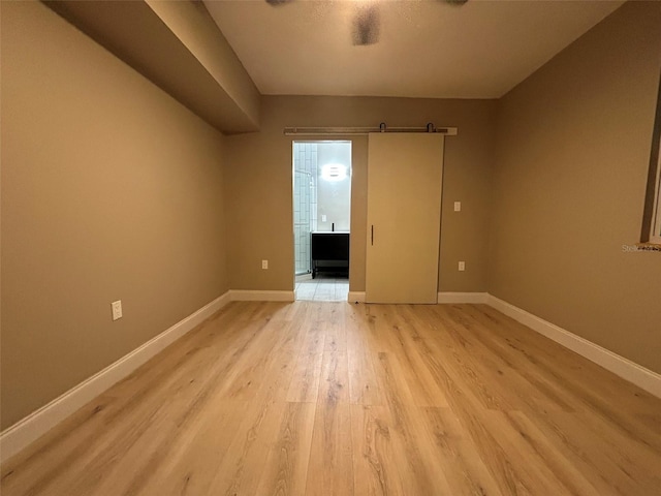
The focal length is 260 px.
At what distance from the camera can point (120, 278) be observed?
1633 mm

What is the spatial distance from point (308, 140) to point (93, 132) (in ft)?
6.86

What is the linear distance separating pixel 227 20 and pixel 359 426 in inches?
107

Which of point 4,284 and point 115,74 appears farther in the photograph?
point 115,74

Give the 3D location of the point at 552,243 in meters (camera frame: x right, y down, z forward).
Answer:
(1.94, -0.04, 2.28)

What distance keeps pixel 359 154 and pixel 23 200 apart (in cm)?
276

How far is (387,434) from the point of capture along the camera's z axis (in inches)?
48.1

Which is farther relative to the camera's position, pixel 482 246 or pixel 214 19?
pixel 482 246

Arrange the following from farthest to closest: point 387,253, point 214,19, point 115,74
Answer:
point 387,253
point 214,19
point 115,74

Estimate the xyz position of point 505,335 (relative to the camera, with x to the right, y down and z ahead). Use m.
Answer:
(1.57, 0.78, 2.34)

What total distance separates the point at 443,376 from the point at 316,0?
2583mm

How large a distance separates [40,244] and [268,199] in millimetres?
2164

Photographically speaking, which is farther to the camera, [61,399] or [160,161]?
[160,161]

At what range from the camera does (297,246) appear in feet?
15.6

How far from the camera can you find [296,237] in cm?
466

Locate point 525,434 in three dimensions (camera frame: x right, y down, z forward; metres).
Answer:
(0.92, 0.88, 1.23)

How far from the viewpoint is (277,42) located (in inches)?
83.5

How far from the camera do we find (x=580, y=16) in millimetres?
1810

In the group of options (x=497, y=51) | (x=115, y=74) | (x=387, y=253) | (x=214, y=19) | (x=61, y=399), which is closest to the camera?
(x=61, y=399)

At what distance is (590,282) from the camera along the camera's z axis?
194 centimetres

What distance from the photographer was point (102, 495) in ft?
3.07

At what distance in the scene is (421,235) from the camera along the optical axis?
3186 millimetres

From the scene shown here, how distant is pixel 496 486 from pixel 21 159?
2.32 m
